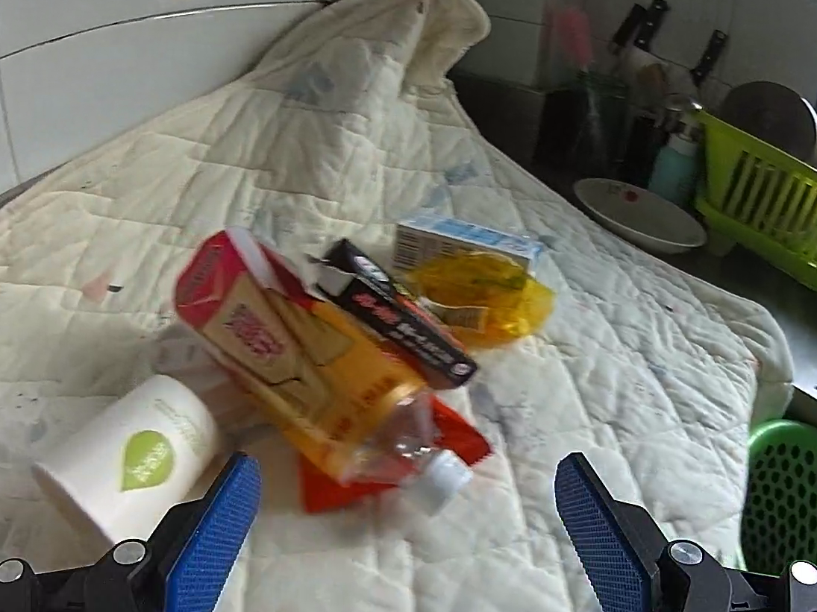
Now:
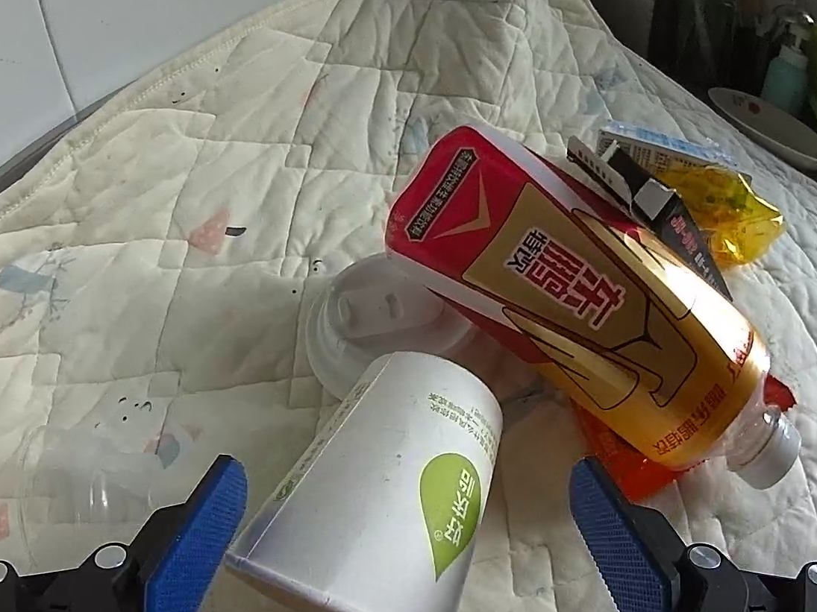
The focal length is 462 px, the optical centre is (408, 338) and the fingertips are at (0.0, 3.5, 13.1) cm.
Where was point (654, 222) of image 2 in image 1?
[337, 298]
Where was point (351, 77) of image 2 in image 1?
[220, 173]
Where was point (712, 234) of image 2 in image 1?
[481, 311]
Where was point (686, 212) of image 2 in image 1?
[376, 290]
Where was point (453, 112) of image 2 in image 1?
[293, 206]
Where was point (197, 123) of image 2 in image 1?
[98, 204]
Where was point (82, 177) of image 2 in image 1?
[14, 235]
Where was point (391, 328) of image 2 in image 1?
[185, 366]
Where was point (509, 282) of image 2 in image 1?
[224, 336]
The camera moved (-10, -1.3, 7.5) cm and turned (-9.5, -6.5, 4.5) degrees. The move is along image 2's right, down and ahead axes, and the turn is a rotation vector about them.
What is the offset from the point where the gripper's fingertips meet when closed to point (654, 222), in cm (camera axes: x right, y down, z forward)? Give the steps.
Same point in image 1: (337, 298)
Lens distortion: too large to triangulate
Depth by eye ≈ 14.4 cm
Right of the camera ≈ 8.8 cm
Down from the camera ≈ -4.1 cm
Offset = (right, down, depth) − fingertips = (8.8, -4.1, 14.4) − (0.0, 3.5, 13.1) = (8.8, -7.6, 1.3) cm
Would closing now pinch that exact spot? no
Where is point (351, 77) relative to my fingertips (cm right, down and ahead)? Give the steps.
Same point in image 1: (220, 173)
Lens distortion: too large to triangulate
Depth by eye ≈ 28.2 cm
Right of the camera ≈ -3.9 cm
Down from the camera ≈ -18.1 cm
Offset = (right, down, depth) − fingertips = (-3.9, -18.1, 28.2) − (0.0, 3.5, 13.1) = (-3.9, -21.6, 15.1) cm
Would closing now pinch that exact spot? no
